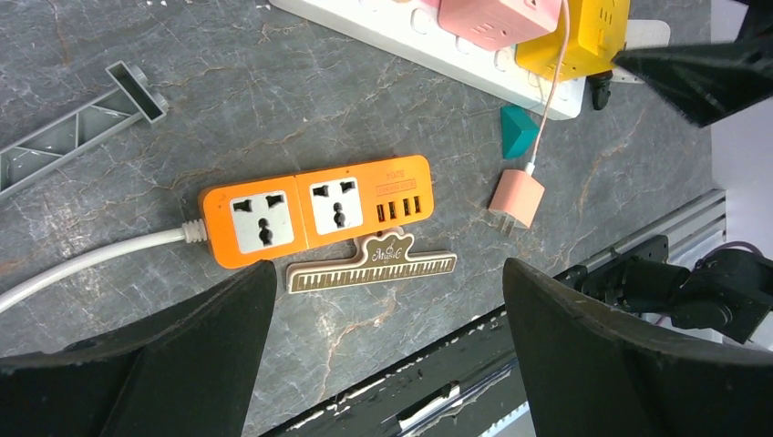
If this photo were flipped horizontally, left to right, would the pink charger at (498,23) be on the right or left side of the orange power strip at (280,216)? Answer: left
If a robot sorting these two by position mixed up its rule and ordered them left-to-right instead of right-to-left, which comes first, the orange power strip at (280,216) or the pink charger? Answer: the orange power strip
